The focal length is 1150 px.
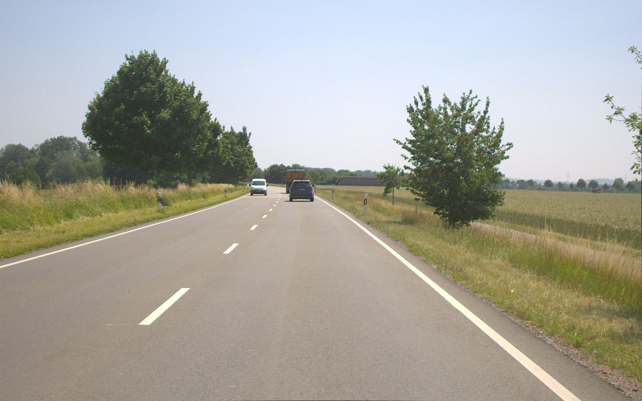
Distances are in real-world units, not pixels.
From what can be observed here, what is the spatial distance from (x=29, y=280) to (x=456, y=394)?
10.6 m

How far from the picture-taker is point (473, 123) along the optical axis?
4560 cm

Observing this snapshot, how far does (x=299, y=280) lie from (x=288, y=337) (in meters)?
6.40

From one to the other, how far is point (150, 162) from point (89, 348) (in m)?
54.3

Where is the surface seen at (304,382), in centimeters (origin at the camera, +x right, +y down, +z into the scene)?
(-11, 142, 879)

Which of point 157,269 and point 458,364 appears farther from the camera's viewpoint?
point 157,269

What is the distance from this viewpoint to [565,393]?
27.6 feet

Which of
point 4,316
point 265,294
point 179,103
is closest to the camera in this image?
point 4,316

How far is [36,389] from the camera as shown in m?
8.42

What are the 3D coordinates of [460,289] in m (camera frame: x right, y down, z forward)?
(2.05, 1.34, 16.59)

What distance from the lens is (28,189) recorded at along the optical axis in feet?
110

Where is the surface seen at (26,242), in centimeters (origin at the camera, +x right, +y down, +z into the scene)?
(-692, 109, 2715)

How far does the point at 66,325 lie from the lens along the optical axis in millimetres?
12097

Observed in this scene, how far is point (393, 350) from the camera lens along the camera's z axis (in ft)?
34.6

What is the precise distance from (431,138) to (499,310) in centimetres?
3145

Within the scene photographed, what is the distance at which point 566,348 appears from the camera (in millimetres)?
10994

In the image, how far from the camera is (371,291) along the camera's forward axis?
1622cm

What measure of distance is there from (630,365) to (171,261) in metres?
12.8

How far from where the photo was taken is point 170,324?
12.4m

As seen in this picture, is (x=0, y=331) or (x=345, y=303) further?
(x=345, y=303)

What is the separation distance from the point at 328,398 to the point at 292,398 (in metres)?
0.27

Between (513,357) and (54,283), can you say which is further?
(54,283)

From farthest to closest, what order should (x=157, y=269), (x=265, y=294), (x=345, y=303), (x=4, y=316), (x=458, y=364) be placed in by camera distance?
1. (x=157, y=269)
2. (x=265, y=294)
3. (x=345, y=303)
4. (x=4, y=316)
5. (x=458, y=364)
